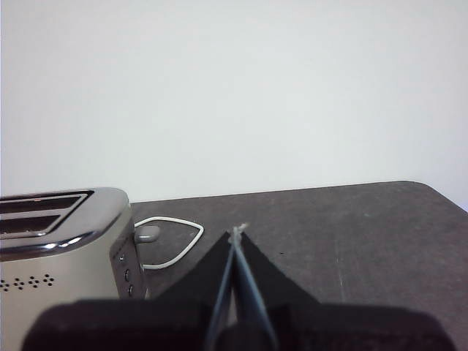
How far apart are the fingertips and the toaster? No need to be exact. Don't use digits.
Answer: Twenty-four centimetres.
